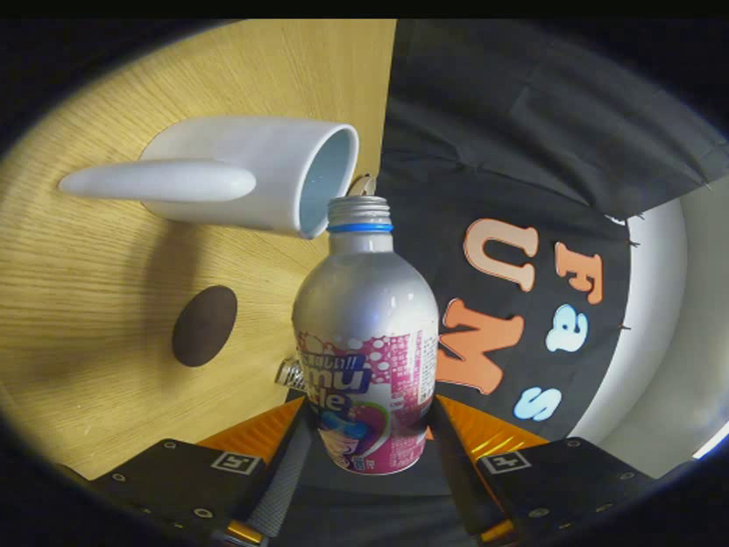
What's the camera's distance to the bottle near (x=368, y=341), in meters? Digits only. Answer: 0.104
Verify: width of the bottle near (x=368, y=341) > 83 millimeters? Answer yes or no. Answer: no
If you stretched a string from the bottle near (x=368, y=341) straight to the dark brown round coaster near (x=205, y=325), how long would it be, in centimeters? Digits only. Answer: 24.0
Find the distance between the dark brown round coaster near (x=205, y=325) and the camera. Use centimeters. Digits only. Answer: 27.2
